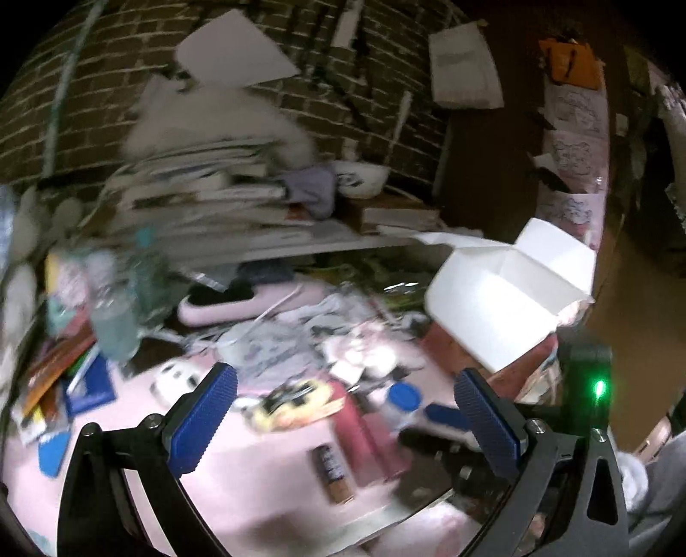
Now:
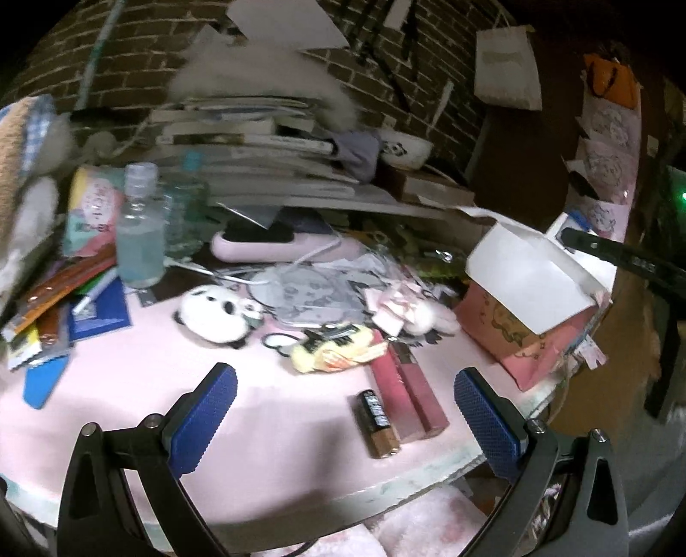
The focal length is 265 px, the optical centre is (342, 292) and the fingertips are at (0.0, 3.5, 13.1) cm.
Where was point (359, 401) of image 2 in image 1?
[316, 456]
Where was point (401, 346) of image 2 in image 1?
[359, 397]
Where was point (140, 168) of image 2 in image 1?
[99, 258]
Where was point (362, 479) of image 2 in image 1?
[321, 523]
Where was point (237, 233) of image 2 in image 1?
[203, 294]
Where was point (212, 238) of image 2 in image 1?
[178, 304]
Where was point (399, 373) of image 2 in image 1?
[359, 423]
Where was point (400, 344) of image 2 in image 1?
[359, 395]
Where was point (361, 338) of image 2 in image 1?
[317, 395]
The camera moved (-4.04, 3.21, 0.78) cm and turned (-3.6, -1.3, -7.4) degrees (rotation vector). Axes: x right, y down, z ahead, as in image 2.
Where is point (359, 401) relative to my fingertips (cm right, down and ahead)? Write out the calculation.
In image 1: (316, 456)
Lens distortion: too large to triangulate
Depth: about 16.4 cm
Right of the camera: about 1.1 cm
Down from the camera: about 7.2 cm
Offset = (right, down, depth) - fingertips = (1.1, 7.2, 16.4) - (0.0, 3.5, 13.1) = (1.1, 3.7, 3.3) cm
If I closed now, would that point be between the fingertips? no
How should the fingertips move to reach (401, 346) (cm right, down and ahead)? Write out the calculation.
In image 1: (359, 397)
Lens distortion: small
Corrected for the turn = (359, 397) rotated by (3.6, 1.3, 7.4) degrees = (352, 380)
Shift in x = 352 - 401 = -49 px
Pixels from centre = 352 - 342 = 10 px
Depth = (focal length * move right - pixels from centre * move ahead) / shift = (265 * (-4.04) - 10 * 0.78) / (-49) = (-1070.6 - 7.8) / (-49) = -1078.4 / (-49) = 22.0 cm
Right of the camera: about 5.0 cm
Down from the camera: about 4.7 cm
Offset = (right, down, depth) - fingertips = (5.0, 4.7, 22.0) - (0.0, 3.5, 13.1) = (5.0, 1.2, 8.9) cm
If I closed now, would that point be between the fingertips? no
